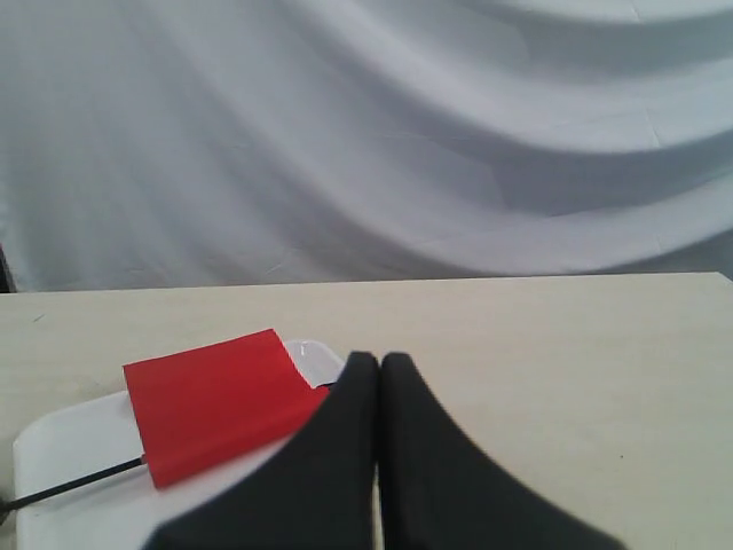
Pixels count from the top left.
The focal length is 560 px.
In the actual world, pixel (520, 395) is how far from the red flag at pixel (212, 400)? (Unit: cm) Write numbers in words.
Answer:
Twenty-six centimetres.
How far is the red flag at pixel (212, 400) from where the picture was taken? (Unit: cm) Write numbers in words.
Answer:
Forty-six centimetres.
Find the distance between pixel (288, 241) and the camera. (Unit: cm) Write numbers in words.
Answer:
Seventy-eight centimetres.
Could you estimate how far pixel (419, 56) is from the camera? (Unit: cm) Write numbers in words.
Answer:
Sixty-eight centimetres.
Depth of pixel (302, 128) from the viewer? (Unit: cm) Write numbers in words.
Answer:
Seventy-one centimetres.
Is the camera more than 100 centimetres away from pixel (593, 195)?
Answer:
No.
